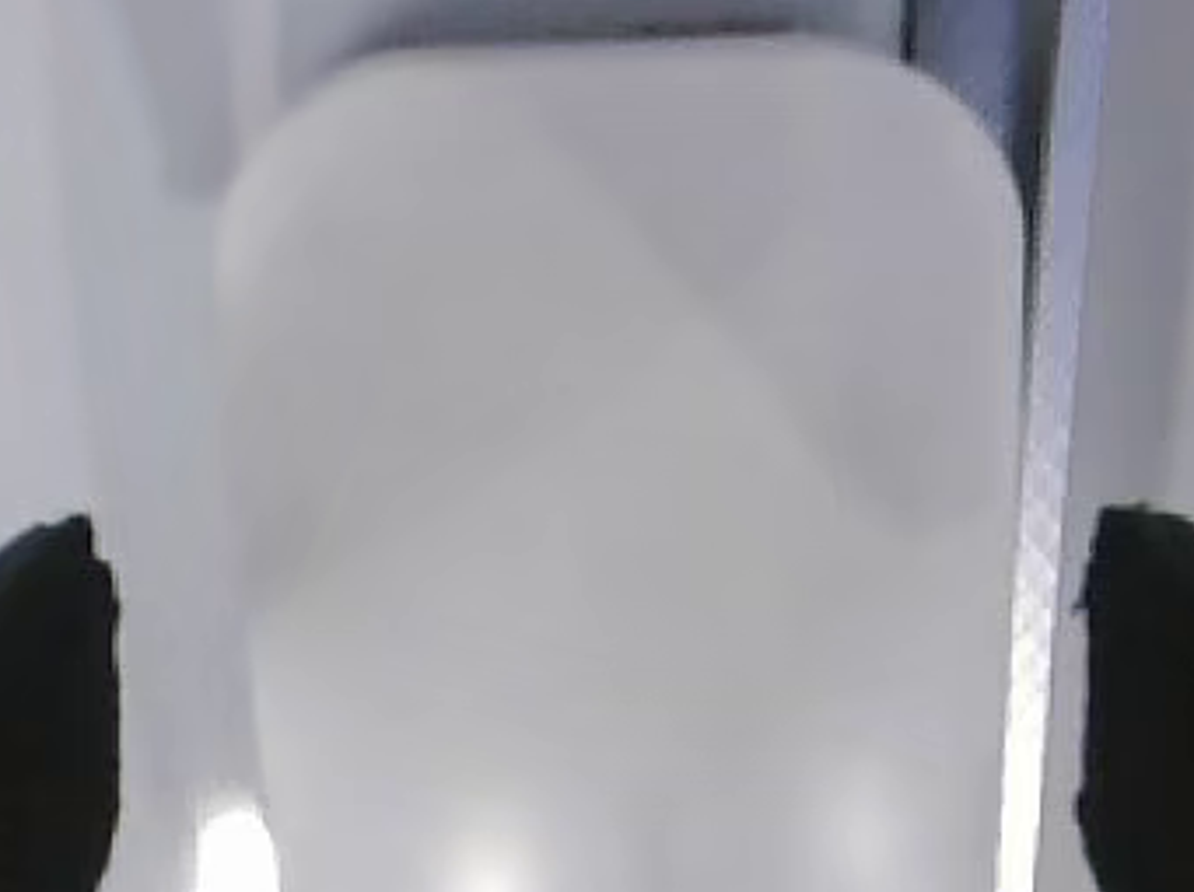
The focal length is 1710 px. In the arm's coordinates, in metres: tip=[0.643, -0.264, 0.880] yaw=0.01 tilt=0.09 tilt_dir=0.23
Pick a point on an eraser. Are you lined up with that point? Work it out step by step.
Eraser: pixel (625, 610)
Going straight down, the gripper lands at: (581, 532)
Gap right in the picture: about 0.003 m
Gap up in the picture: about -0.007 m
Picture right, in the arm's axes = (cos(yaw), sin(yaw)) = (cos(0.01), sin(0.01)) = (1.000, 0.010)
Picture up, in the arm's axes = (-sin(yaw), cos(yaw)) = (-0.010, 1.000)
Move = gap right * picture right + gap up * picture up = 0.003 * (1.000, 0.010) + (-0.007) * (-0.010, 1.000) = (0.003, -0.007) m
Target = tip + move = (0.643, -0.264) + (0.003, -0.007) = (0.646, -0.271) m
Length of the move = sqrt(0.003^2 + (-0.007)^2) = 0.008 m
Lined up (within 0.02 m)? 0.008 < 0.02, so yes
